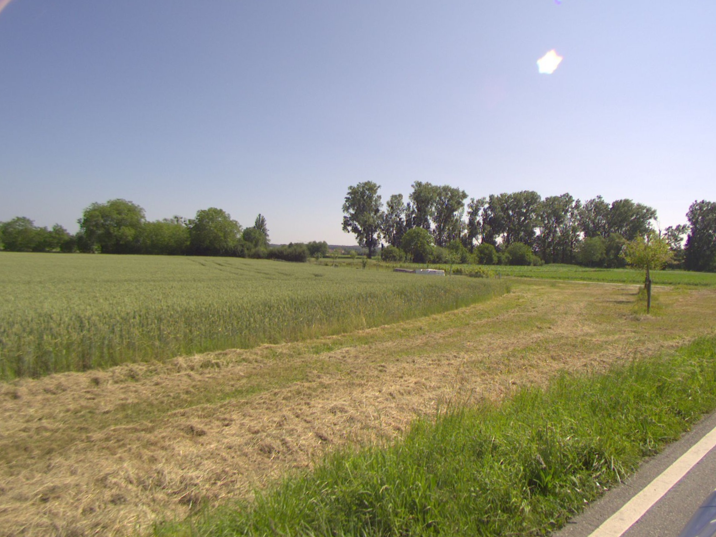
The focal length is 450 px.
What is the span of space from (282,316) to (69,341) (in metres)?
4.64

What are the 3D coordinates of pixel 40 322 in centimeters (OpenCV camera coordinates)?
(-560, 91, 811)

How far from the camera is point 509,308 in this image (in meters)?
19.0

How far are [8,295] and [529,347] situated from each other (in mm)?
14068

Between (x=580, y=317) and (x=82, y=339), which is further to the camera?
(x=580, y=317)

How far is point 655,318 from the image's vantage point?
18.1 metres

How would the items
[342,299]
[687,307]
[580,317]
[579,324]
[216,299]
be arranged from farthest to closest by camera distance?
[687,307] → [580,317] → [579,324] → [342,299] → [216,299]

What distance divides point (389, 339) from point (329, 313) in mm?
1909

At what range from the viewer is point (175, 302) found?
11.0 m

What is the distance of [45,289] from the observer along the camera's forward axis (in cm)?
1491

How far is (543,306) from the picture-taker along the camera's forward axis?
20.4 metres

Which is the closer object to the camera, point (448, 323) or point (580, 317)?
point (448, 323)

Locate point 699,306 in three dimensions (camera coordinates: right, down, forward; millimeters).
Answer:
(17142, 1806, 22447)

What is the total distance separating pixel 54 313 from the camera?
8.49 meters

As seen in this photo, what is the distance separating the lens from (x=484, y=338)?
38.2 feet

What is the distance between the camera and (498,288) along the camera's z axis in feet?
86.7

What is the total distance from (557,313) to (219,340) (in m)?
14.1

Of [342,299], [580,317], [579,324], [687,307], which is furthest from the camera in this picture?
[687,307]

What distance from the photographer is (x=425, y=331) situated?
1271 centimetres

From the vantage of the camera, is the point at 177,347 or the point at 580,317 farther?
the point at 580,317

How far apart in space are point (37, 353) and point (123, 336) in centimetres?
139

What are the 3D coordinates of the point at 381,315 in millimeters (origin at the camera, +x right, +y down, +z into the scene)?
(715, 1369, 13736)

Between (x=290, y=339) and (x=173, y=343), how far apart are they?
272cm
